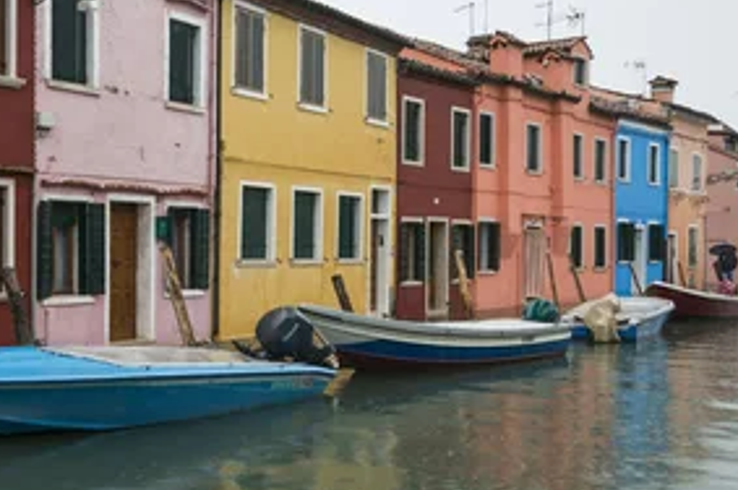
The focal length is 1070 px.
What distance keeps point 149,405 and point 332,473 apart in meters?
2.80

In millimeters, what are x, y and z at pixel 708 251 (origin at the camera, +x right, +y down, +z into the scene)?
(14150, 264, 46653)

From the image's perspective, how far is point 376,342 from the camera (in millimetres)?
18354

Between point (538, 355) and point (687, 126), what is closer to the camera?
point (538, 355)

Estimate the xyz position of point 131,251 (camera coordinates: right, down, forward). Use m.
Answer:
(-3.92, 0.11, 17.38)

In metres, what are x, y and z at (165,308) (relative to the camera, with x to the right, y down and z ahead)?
(-3.42, 1.07, 17.74)

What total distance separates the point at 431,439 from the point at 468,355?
7066mm

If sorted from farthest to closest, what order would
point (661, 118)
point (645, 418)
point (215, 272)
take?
point (661, 118)
point (215, 272)
point (645, 418)

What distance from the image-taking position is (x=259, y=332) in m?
16.3

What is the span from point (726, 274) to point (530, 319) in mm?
20200

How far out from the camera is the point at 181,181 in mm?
18102

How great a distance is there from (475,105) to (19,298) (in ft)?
56.8

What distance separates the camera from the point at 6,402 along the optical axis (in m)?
11.1

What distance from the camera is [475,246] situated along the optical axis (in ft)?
94.9

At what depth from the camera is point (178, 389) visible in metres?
12.8

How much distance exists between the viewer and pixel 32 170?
1499 cm

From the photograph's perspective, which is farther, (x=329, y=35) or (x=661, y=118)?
(x=661, y=118)

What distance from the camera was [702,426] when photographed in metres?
15.0

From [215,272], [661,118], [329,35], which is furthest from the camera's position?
[661,118]

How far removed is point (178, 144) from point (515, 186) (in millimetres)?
14486

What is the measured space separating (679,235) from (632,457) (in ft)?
103

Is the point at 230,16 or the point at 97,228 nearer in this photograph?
the point at 97,228

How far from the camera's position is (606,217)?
36.3 metres
